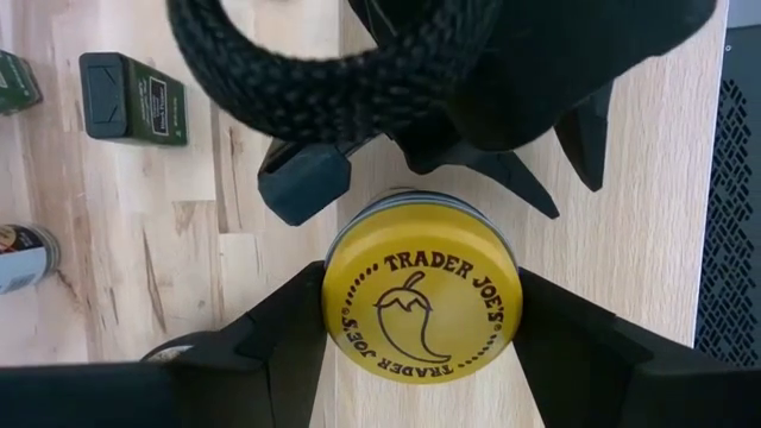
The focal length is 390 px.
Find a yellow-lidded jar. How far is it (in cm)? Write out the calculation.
Location: (421, 302)
Endpoints: (321, 287), (522, 287)
Apparent span = 522 - 321 = 201 px
Real span ≈ 4.6 cm
Distance from the camera = focal length * real span / apparent span = 390 * 4.6 / 201 = 8.9 cm
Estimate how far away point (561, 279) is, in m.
0.207
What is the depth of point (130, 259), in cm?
35.7
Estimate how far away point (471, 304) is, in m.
0.090
